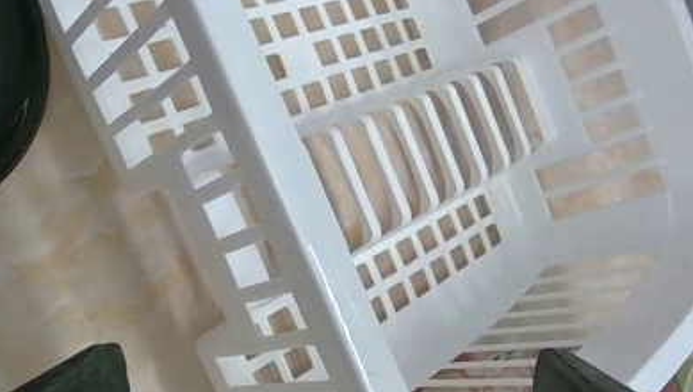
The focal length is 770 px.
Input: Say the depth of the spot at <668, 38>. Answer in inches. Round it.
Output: 17 inches
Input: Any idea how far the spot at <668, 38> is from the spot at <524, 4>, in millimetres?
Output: 88 millimetres
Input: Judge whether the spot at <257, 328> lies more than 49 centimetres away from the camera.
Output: No
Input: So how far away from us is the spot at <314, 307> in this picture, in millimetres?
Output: 229 millimetres
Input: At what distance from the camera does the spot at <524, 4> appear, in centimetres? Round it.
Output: 48 centimetres
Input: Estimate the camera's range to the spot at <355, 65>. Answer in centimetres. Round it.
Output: 45 centimetres
